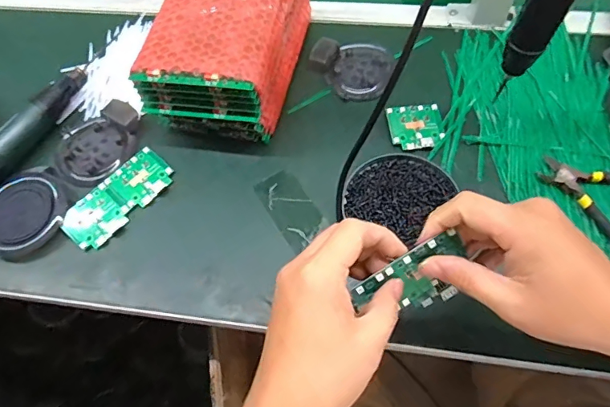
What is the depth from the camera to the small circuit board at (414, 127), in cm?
50.0
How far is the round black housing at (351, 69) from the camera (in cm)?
55.5
